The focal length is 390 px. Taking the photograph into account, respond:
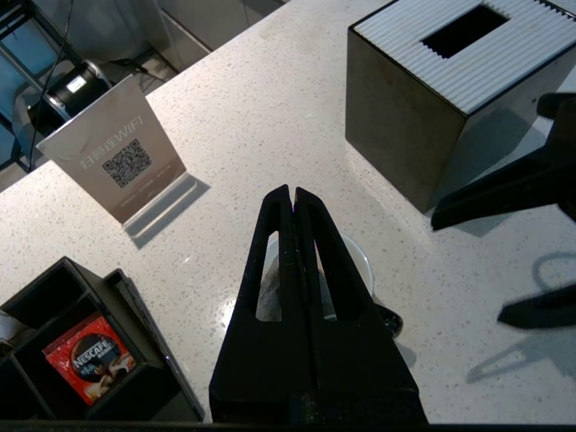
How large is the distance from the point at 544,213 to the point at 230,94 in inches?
15.29

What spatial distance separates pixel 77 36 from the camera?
1462mm

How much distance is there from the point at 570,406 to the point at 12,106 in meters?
1.878

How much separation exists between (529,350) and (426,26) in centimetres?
29.3

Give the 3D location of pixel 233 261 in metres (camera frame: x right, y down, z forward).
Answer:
(-0.058, 0.049, 0.413)

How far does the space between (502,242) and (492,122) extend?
0.463ft

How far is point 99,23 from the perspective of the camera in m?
1.483

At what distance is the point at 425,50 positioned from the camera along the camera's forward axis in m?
0.317

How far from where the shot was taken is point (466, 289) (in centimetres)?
38.5

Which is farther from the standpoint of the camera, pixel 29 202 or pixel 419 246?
pixel 29 202

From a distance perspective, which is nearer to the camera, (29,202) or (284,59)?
(29,202)

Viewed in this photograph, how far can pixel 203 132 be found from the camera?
49.7 centimetres

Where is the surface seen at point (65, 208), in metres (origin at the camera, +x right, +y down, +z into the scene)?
(-0.273, -0.009, 0.462)

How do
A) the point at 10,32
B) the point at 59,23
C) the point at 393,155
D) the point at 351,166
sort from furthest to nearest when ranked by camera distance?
the point at 59,23, the point at 10,32, the point at 351,166, the point at 393,155

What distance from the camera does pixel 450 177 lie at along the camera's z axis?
36.8 centimetres

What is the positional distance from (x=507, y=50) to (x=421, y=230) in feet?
0.589

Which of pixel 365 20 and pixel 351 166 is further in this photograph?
pixel 351 166

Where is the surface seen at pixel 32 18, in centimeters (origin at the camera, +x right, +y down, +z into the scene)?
(-81.5, -63.2, 119.4)

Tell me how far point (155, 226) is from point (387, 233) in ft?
0.842

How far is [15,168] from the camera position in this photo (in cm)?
161.6

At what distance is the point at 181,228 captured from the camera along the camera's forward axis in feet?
1.429

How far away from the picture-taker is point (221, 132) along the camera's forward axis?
0.494m

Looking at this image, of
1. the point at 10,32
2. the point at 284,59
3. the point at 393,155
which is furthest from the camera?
the point at 10,32
